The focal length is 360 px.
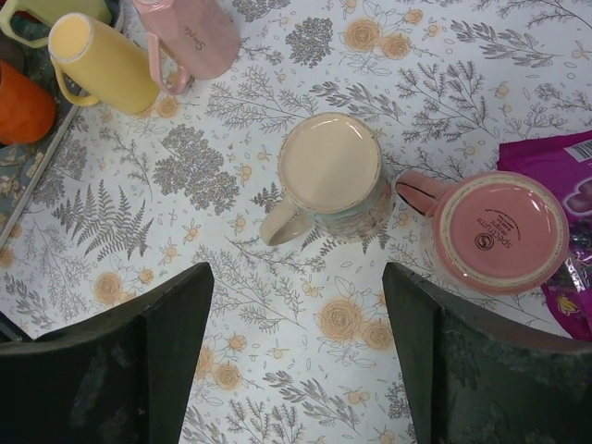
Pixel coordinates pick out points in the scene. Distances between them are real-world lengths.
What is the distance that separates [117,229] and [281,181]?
29.1cm

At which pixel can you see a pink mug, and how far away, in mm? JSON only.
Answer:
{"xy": [499, 232], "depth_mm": 245}

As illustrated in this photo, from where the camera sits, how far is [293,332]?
38.5 cm

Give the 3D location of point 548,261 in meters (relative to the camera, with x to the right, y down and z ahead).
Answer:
(0.161, 0.023, 0.233)

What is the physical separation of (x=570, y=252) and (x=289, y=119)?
29.6 cm

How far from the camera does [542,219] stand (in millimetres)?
237

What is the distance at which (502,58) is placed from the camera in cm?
36.6

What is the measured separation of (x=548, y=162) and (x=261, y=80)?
0.31 meters

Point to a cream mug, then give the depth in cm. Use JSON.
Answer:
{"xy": [330, 171], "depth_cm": 25.3}

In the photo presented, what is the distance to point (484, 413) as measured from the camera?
0.07 m

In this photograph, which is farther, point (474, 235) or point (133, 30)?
point (133, 30)

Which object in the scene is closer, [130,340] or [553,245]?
[130,340]

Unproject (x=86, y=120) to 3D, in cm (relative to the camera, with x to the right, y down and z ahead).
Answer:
(-28.8, -14.2, 48.6)

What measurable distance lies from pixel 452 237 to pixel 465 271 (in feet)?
0.08

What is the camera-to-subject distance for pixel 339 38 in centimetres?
41.2

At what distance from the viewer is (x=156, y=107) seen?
0.46 m

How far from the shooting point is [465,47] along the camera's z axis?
0.38 m

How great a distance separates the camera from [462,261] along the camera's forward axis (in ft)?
0.81

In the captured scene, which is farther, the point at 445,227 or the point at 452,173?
the point at 452,173
